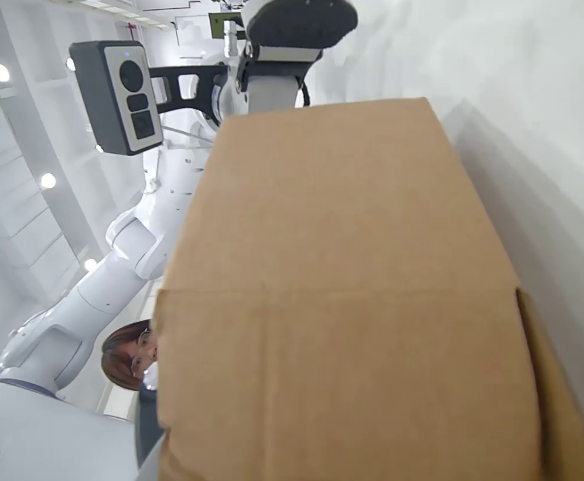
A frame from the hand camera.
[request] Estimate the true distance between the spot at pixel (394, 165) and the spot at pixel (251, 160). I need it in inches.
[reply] 1.6
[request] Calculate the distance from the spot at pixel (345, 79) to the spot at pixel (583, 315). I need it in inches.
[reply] 8.6
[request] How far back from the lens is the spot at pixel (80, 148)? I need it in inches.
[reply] 196.6
